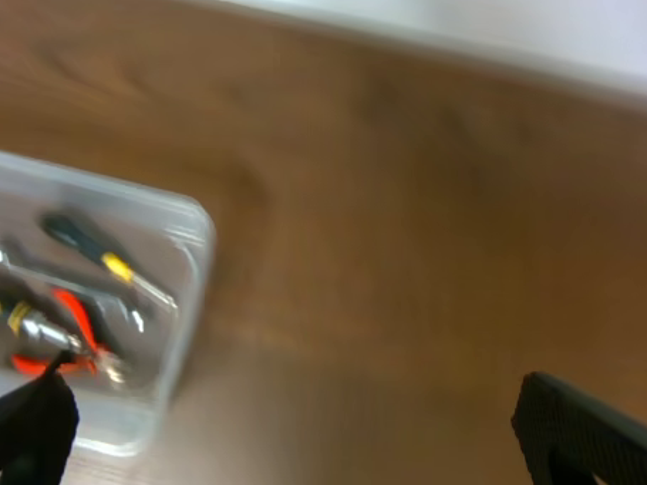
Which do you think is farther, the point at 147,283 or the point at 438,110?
the point at 438,110

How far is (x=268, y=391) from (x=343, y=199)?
196mm

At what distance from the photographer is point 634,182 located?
49.5 centimetres

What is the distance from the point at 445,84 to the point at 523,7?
96mm

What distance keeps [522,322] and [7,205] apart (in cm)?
50.8

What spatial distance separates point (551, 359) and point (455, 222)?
6.11 inches

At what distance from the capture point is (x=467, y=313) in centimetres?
44.9

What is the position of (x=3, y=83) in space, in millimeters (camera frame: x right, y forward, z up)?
(-330, 450, 165)

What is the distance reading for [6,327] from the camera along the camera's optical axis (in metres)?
0.401

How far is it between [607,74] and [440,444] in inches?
16.72

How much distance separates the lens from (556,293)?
461 mm

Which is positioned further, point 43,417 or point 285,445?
point 285,445

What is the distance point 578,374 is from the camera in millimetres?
447

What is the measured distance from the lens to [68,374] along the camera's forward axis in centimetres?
39.8

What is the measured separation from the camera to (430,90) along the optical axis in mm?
495

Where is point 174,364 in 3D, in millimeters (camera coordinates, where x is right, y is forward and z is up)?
(-136, 411, -111)

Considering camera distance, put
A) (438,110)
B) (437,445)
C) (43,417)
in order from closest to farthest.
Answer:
1. (43,417)
2. (437,445)
3. (438,110)

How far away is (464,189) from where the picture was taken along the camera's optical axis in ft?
1.560

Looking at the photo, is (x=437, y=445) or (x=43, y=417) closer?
(x=43, y=417)

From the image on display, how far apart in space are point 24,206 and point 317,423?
345 mm

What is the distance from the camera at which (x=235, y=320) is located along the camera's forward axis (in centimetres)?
42.5

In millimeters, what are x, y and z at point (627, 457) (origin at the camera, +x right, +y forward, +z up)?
(44, 70, -31)

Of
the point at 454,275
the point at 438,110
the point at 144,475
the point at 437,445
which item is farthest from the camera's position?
the point at 438,110
